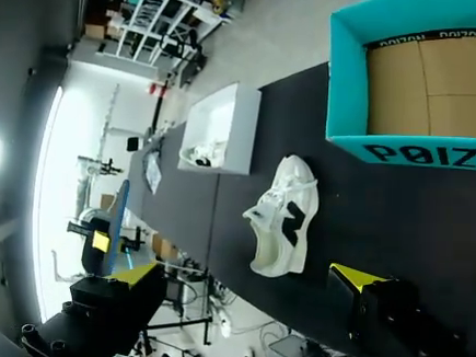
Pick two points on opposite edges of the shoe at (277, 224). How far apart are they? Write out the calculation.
Actual size ≈ 27.7 cm
Edge pixels: (265, 274), (294, 155)
Size in the image = √((294 − 265)² + (274 − 155)²) = 122 px
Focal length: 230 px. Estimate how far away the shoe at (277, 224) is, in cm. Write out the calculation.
Depth = focal length × actual size ÷ size in the image = 230 × 27.7 ÷ 122 = 52.2 cm
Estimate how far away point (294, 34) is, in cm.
178.2
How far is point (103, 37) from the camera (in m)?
3.391
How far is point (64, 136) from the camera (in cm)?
344.6
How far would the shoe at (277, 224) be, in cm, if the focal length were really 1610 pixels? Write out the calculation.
Depth = focal length × actual size ÷ size in the image = 1610 × 27.7 ÷ 122 = 365.5 cm
